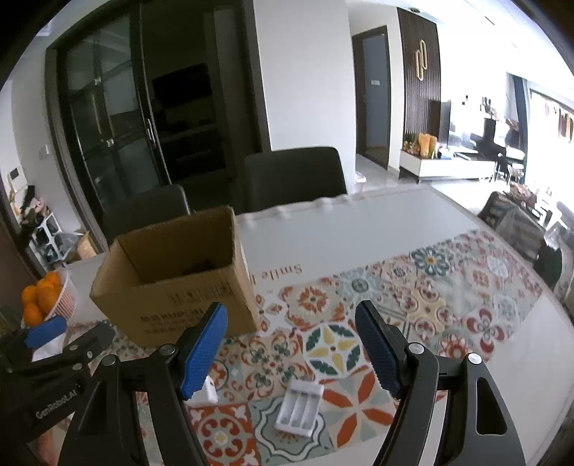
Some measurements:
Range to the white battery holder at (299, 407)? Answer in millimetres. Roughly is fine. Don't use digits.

Two hundred twenty-eight millimetres

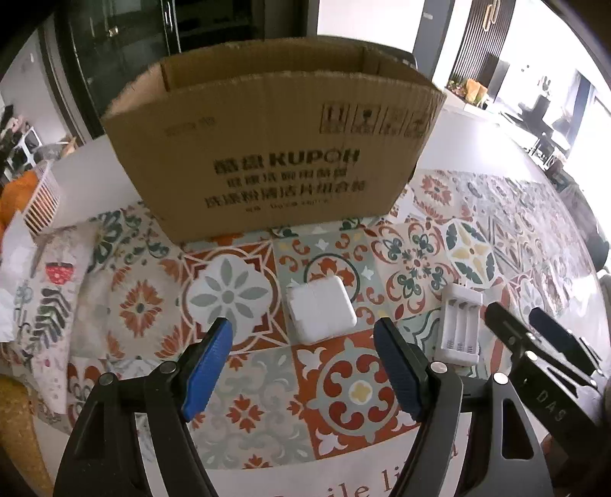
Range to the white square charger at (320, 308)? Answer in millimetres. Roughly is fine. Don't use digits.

One hundred sixty-six millimetres

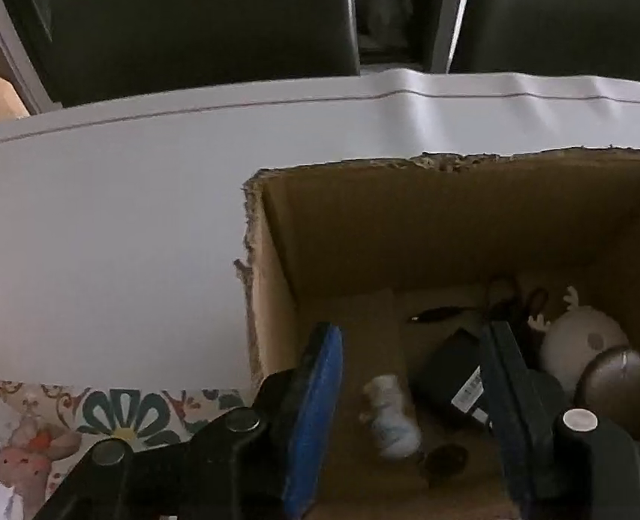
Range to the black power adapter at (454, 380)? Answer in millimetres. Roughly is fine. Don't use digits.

Two hundred sixty-five millimetres

